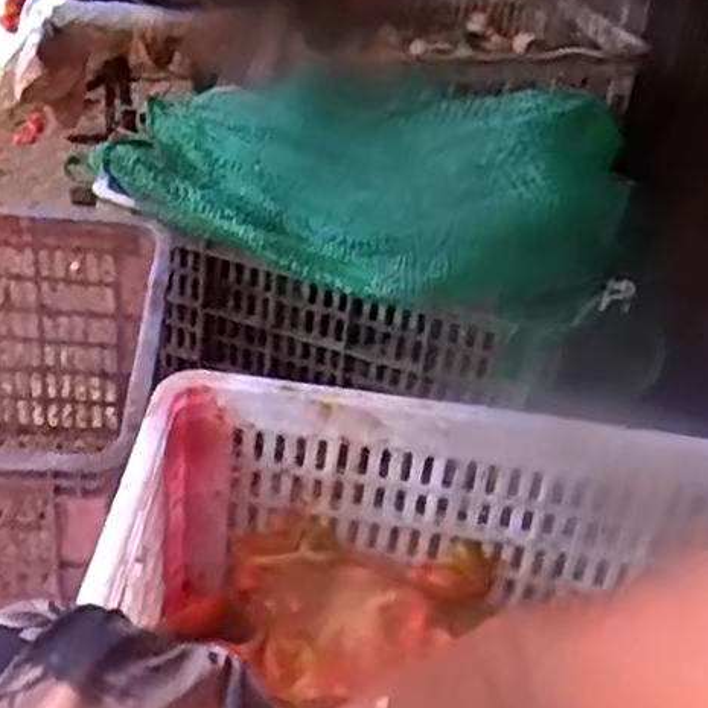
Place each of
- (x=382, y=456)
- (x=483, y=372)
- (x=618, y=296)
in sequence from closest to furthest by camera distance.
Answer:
1. (x=382, y=456)
2. (x=618, y=296)
3. (x=483, y=372)

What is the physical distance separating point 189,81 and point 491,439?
108.1cm

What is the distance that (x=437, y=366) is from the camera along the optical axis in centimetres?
105.5

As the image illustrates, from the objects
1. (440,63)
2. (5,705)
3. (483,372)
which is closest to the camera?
(5,705)

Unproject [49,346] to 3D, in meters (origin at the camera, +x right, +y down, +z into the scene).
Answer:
(-0.324, -0.007, 1.077)

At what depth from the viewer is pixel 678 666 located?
0.31 meters

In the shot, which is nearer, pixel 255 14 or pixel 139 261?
pixel 139 261

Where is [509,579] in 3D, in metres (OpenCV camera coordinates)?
(0.122, 0.179, 0.872)

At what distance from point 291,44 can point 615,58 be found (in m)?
0.48

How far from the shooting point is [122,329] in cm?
105.5

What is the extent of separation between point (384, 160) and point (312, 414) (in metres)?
0.32

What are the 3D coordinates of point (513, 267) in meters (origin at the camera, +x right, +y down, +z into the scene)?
(0.134, -0.075, 0.896)

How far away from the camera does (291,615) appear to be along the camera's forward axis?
770 millimetres

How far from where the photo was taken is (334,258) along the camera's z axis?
96.8 cm

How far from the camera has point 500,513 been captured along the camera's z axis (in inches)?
33.68

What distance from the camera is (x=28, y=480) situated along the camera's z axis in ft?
2.35

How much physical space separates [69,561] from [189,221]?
367mm

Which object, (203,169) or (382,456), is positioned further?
(203,169)

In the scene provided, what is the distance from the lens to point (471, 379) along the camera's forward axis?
1049 millimetres

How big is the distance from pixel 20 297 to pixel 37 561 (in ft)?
1.19

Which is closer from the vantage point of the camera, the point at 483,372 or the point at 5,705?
the point at 5,705

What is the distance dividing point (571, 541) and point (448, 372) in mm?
241

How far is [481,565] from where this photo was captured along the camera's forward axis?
87.1 centimetres
